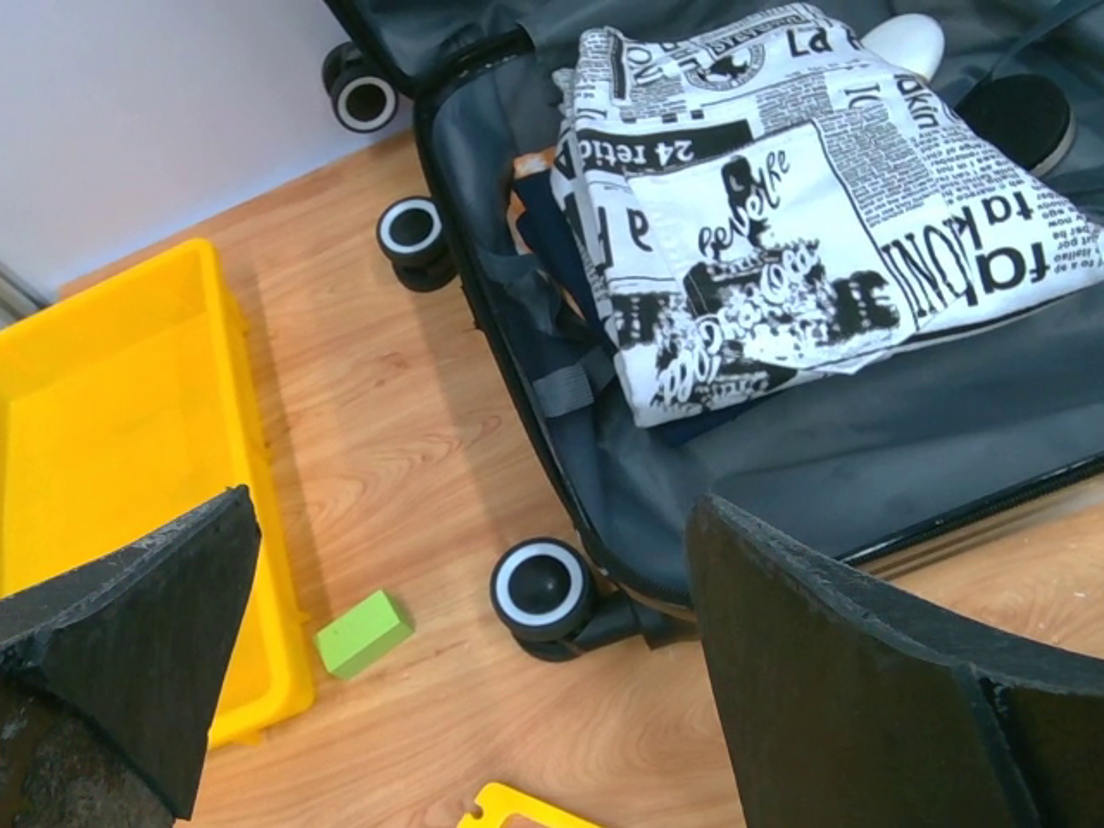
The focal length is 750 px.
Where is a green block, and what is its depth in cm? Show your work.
Pixel: (364, 633)
Opposite edges: (323, 663), (400, 608)
Size in pixels = sqrt((400 - 323)**2 + (663 - 608)**2) = 95 px
Actual size ~ 5.3 cm
Distance = focal length * actual size / size in pixels = 750 * 5.3 / 95 = 41.8 cm
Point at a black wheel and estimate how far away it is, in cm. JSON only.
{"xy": [540, 590], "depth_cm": 37.7}
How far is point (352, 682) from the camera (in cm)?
43.6
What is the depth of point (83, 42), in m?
0.542
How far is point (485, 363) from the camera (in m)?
0.518
